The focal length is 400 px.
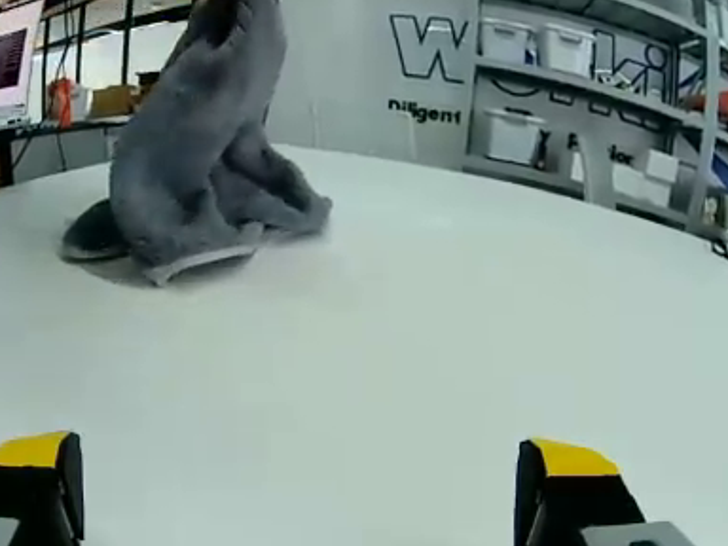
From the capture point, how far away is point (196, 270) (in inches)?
12.99

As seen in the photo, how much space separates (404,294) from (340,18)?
2.74m

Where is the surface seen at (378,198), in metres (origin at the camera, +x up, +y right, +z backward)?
(0.124, 0.025, -0.657)

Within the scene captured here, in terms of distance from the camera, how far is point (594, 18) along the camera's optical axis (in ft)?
6.48

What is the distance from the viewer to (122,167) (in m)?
0.28

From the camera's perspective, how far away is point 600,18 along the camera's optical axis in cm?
194.8

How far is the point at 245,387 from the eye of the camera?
0.676ft

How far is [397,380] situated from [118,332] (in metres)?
0.18

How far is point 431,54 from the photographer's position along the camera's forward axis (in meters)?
2.51

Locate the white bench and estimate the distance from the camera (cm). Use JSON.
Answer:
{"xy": [450, 372], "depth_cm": 24.6}

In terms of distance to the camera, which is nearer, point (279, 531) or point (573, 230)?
point (279, 531)

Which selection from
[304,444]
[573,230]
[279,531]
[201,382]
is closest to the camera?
[279,531]

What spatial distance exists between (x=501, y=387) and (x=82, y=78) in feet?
18.49

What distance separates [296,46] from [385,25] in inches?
26.52

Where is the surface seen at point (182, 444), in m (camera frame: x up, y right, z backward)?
(-0.082, -0.081, -0.160)

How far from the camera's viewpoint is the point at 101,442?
0.15m

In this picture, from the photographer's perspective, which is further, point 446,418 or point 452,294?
point 452,294

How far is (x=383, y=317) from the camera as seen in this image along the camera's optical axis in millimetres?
299
